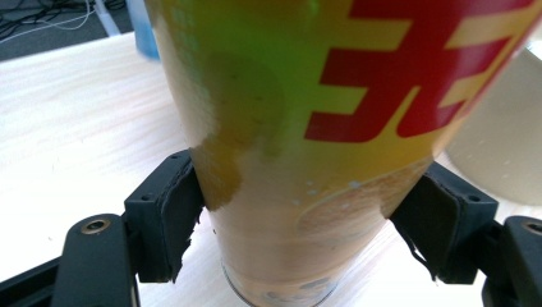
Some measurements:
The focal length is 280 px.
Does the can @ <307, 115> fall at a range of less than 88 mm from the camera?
Yes.

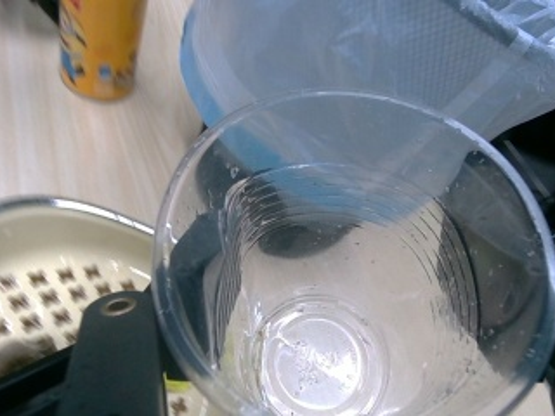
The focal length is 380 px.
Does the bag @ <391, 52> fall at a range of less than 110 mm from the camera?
No.

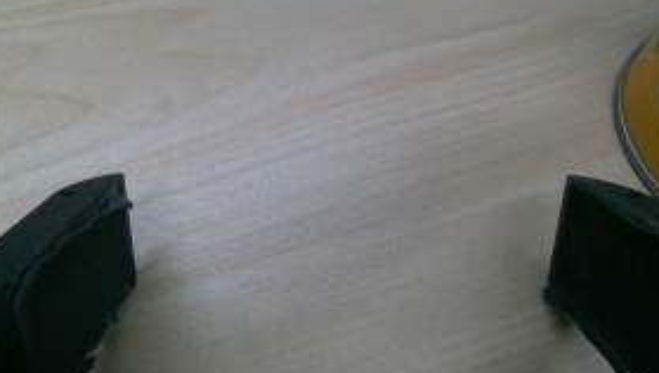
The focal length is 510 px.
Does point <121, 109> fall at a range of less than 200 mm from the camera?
Yes.

